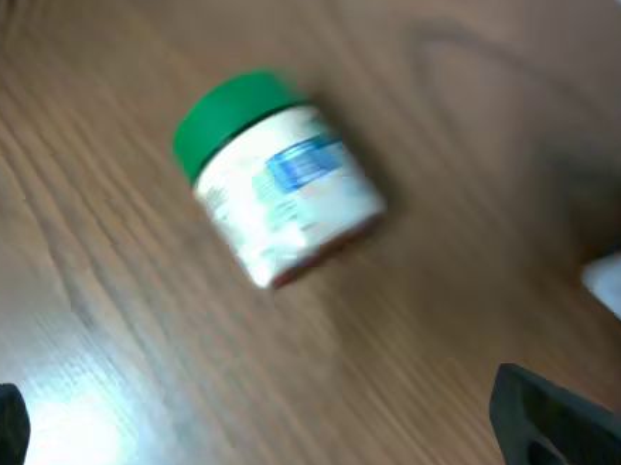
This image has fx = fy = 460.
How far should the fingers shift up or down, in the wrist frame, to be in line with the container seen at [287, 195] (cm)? up: 1.2 centimetres
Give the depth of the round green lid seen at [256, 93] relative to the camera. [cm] about 19.9 centimetres
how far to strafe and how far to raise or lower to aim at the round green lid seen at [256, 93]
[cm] right: 0.3 centimetres, up: 4.9 centimetres
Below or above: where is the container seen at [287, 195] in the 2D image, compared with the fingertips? above
